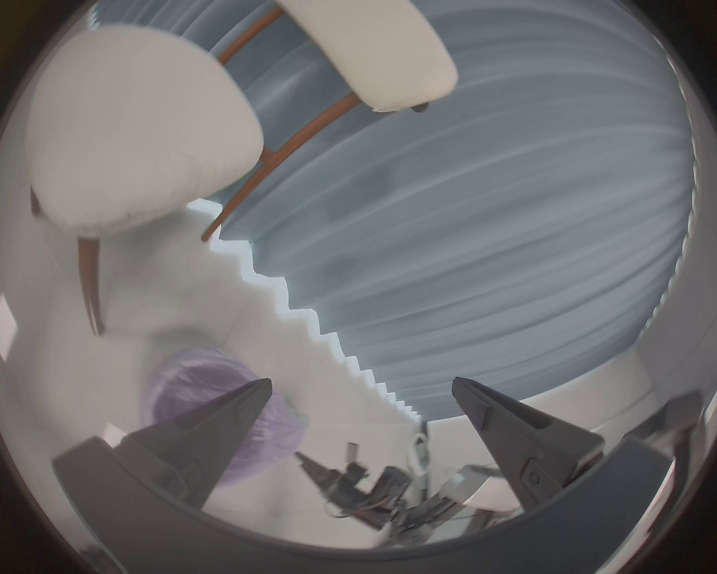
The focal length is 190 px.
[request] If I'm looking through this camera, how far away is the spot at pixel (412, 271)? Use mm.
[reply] 647 millimetres
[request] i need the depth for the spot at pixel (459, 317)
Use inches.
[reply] 30.7 inches
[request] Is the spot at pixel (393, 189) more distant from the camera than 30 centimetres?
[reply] Yes
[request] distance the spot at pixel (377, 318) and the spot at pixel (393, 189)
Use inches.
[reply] 20.4 inches
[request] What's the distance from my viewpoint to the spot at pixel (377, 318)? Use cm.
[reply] 81.6 centimetres
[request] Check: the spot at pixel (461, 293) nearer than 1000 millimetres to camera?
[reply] Yes
